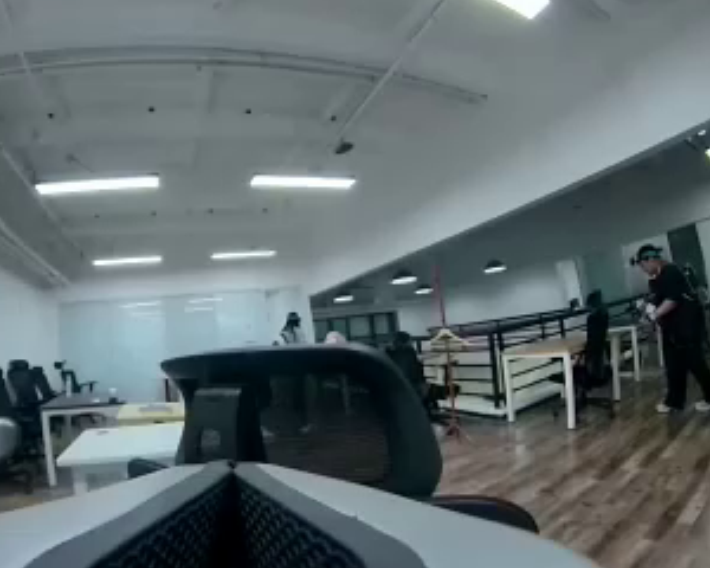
Input: Find the distance between the spot at pixel <330, 199> and the spot at pixel <278, 157>. Answer in m. Leave out the unit.
Output: 2.00
Input: How far is it from the spot at pixel <259, 91> over to the spot at pixel <207, 259>, in m? Leave out the unit.
Output: 3.30
Input: what depth is the spot at pixel <519, 107> at
Answer in m. Leave out the unit.
Output: 3.51
